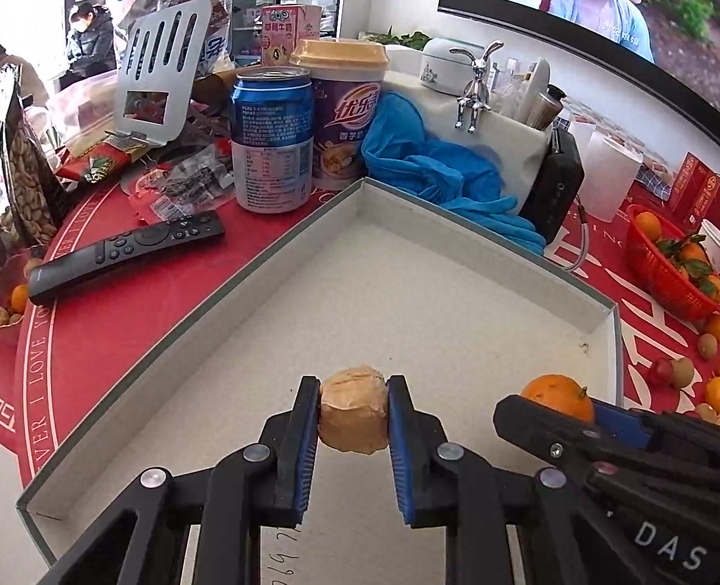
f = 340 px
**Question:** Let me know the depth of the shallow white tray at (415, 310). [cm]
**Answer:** 20.7

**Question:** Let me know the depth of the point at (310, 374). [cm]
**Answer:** 16.8

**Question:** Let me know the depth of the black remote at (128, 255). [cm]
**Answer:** 19.4

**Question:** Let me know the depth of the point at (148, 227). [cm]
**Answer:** 21.6

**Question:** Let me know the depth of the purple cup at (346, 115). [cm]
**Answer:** 24.9

